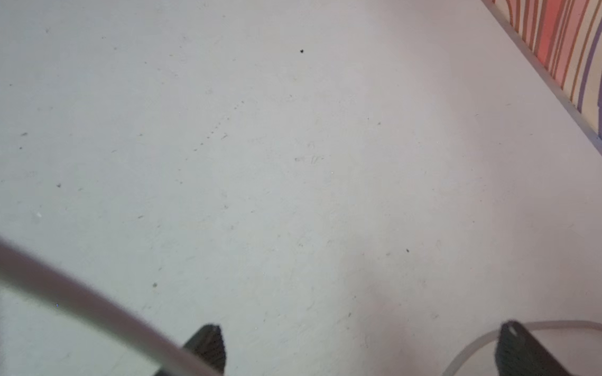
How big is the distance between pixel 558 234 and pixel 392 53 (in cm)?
17.3

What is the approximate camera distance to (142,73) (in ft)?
0.779

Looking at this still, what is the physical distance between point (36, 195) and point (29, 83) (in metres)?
0.069

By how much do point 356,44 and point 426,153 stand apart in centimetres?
10.0

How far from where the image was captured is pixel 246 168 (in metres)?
0.219

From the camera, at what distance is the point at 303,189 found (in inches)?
8.55

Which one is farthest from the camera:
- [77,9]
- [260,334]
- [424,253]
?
[77,9]

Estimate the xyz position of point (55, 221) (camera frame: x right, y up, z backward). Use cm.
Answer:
(-11.6, -1.3, -19.9)

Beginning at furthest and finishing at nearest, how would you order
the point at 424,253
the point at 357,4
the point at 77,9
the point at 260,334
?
1. the point at 357,4
2. the point at 77,9
3. the point at 424,253
4. the point at 260,334

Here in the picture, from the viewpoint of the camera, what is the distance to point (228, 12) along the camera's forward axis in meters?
0.266

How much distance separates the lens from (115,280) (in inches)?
7.52

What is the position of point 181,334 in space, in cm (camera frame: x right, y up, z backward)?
(-5.2, -6.1, -18.4)

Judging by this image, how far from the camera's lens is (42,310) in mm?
185

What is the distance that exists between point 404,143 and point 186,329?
0.522 feet

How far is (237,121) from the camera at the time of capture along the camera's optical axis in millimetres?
231

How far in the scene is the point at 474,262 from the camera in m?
0.207

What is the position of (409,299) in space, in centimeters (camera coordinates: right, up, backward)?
(6.1, -5.7, -19.7)

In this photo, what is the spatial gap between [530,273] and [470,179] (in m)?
0.065

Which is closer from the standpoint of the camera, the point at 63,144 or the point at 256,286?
the point at 256,286

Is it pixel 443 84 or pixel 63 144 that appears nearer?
pixel 63 144

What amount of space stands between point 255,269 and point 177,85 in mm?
121

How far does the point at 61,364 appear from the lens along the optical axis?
177 mm

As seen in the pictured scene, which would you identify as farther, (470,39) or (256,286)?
(470,39)
